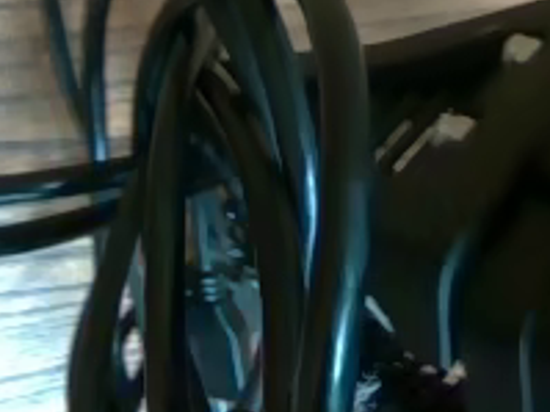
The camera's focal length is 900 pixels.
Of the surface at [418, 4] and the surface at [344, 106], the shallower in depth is the surface at [344, 106].
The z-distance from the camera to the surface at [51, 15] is 215 millimeters.
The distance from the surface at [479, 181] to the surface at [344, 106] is 23 millimeters.
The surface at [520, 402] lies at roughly 101 millimeters from the camera.
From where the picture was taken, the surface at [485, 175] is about 105 millimeters away.
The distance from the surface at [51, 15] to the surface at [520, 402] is 155 millimeters.
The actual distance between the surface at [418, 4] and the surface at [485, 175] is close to 171 millimeters.
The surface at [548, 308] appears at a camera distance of 96 millimeters.
